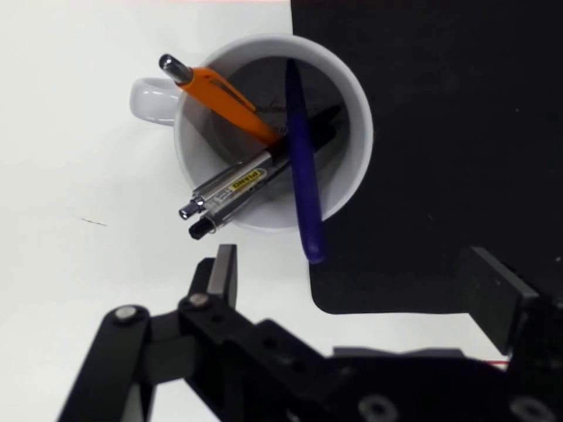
Between the orange pen seen at (228,102) and the dark blue pen seen at (305,182), how far is it?

approx. 5 centimeters

Checking: how far is point (348,298) from my camera right now?

approx. 31 centimeters

Given the orange pen seen at (228,102) and point (82,329), return the one farther from the camera.

point (82,329)

Could you estimate how far the dark blue pen seen at (305,182) is from the camera?

approx. 18 centimeters

the depth at point (174,296)?

approx. 32 centimeters

